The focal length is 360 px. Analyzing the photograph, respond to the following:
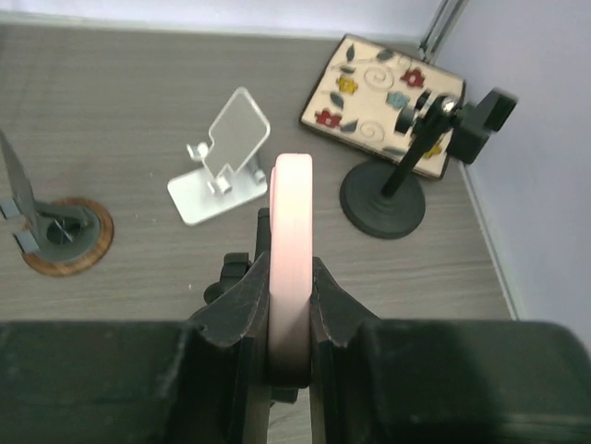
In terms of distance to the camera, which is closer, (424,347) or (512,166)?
(424,347)

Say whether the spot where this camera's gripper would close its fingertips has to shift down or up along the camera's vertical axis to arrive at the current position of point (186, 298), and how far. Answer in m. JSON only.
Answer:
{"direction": "down", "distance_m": 0.063}

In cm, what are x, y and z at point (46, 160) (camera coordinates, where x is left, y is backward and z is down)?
(30.1, -43.0, -7.3)

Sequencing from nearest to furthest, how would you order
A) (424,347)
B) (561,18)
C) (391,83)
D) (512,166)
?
(424,347) → (561,18) → (512,166) → (391,83)

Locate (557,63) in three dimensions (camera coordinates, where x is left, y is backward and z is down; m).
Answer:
(-0.299, -0.410, -0.181)

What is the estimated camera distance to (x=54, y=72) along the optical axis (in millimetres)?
489

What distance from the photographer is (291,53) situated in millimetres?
567

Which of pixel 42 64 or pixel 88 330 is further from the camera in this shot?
pixel 42 64

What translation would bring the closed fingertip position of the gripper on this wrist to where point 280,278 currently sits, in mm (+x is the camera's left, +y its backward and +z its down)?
(2, 48, -2)

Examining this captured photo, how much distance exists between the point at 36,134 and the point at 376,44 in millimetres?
503

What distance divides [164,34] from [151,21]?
6.4 centimetres

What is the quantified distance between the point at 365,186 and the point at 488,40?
0.300 meters

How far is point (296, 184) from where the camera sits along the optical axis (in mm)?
112

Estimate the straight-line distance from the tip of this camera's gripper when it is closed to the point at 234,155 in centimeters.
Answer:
24.7

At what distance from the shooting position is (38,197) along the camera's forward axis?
409mm

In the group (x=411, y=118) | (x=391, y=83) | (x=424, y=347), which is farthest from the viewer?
(x=391, y=83)

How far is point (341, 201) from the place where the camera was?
1.492 ft

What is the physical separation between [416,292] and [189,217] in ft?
0.909

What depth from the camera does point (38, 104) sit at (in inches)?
18.21

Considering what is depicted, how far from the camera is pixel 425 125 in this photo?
0.333 meters

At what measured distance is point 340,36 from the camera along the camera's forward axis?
24.37 inches

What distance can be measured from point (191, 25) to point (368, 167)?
385mm

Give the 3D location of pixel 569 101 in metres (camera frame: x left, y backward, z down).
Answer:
(-0.301, -0.396, -0.133)

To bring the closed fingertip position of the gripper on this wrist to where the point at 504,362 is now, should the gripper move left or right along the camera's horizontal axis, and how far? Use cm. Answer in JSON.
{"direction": "right", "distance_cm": 2.1}

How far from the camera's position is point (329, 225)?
1.454 feet

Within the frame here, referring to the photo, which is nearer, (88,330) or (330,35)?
(88,330)
